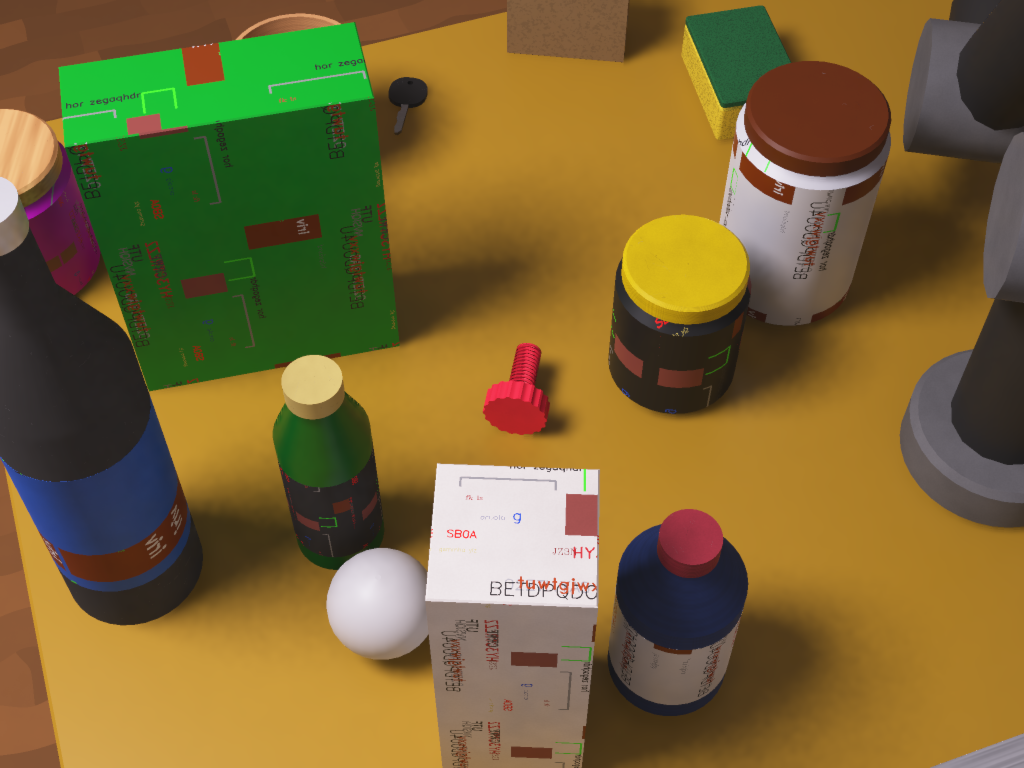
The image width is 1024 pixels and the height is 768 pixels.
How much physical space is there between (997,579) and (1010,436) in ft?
0.27

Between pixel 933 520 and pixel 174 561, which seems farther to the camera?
pixel 933 520

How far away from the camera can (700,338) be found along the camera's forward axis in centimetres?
83.2

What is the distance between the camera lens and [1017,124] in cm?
88.2

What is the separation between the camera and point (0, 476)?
5.441 ft

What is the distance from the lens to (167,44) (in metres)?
2.07

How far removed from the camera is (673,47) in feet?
3.57

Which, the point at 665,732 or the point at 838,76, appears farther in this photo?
the point at 838,76

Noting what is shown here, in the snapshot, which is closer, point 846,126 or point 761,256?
point 846,126

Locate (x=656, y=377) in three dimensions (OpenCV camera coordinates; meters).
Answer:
(0.084, -0.004, 0.865)

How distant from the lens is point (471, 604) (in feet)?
2.02

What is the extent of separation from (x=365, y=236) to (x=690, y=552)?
0.904ft

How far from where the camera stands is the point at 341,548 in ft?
2.68

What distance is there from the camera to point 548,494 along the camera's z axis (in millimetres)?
643

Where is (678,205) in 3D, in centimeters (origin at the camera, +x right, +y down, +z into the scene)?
(11.2, -12.0, 99.7)

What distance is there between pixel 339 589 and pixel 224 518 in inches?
4.59

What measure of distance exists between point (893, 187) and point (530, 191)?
246 millimetres
